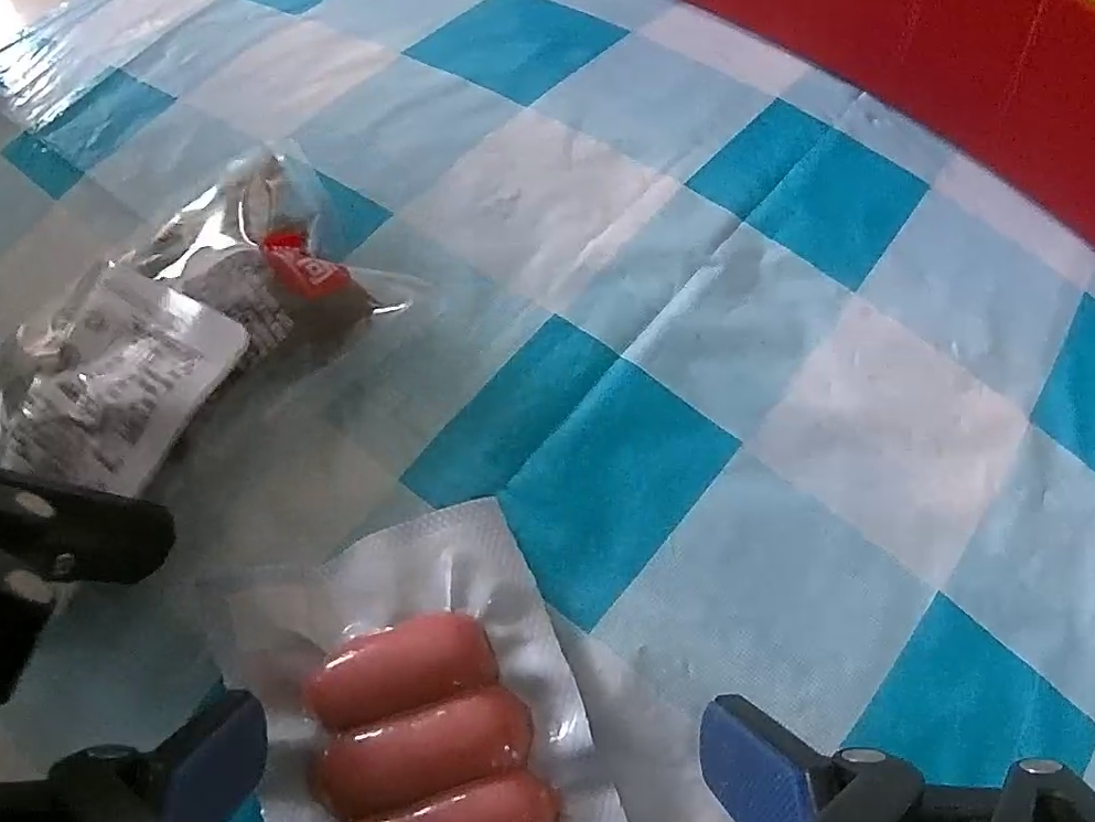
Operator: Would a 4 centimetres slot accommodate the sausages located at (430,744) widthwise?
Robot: yes
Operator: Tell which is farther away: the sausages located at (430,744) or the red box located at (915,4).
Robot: red box
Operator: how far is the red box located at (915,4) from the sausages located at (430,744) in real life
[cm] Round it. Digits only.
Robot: 24
